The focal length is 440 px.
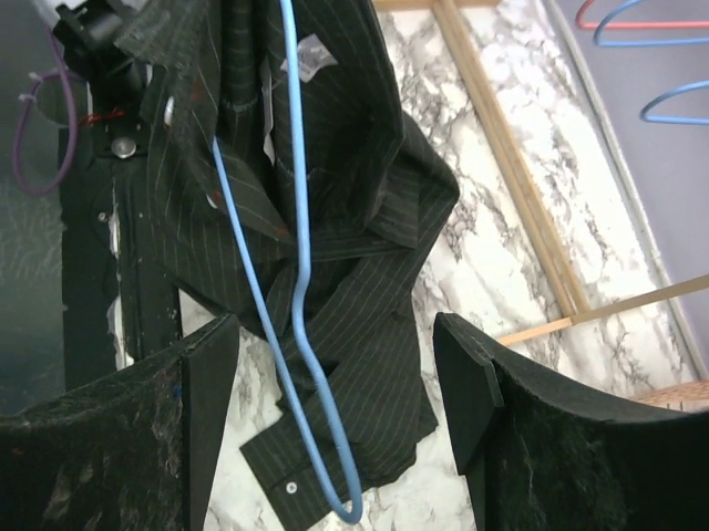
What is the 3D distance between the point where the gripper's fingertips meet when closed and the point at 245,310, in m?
0.377

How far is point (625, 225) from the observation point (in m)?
0.713

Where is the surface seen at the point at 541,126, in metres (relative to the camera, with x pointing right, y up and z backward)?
(0.315, 0.241, -0.740)

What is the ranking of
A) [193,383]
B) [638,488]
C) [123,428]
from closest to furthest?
[638,488]
[123,428]
[193,383]

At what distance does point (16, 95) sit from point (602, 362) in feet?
2.895

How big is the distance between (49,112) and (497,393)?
0.690 meters

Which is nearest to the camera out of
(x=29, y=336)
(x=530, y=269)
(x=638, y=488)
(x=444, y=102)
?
(x=638, y=488)

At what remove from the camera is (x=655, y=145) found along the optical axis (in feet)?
2.316

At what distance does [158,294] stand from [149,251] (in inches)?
2.28

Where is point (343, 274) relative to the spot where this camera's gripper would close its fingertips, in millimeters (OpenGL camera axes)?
(-7, 10, -340)

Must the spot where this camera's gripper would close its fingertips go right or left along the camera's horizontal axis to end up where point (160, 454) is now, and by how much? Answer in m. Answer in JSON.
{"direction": "left", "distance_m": 0.032}

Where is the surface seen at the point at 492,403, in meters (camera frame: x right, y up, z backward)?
(0.028, -0.028, -0.090)

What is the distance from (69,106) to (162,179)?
1.107 feet

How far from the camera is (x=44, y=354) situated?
0.483 m

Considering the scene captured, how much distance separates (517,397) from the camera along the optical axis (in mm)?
81

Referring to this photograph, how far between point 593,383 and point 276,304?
459 millimetres

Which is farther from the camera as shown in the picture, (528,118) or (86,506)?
(528,118)

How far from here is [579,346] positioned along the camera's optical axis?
0.624m

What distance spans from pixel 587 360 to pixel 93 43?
0.739 meters

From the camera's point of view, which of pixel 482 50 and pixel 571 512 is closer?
pixel 571 512

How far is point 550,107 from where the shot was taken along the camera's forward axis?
758mm

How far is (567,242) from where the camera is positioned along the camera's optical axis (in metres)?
0.676

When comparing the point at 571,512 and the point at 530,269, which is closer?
the point at 571,512

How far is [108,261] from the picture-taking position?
1.734ft

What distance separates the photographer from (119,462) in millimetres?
71

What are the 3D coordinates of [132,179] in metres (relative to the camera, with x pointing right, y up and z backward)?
(-0.293, 0.115, -0.566)

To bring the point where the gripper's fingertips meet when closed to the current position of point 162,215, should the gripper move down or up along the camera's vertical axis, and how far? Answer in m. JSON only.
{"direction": "up", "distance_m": 0.062}
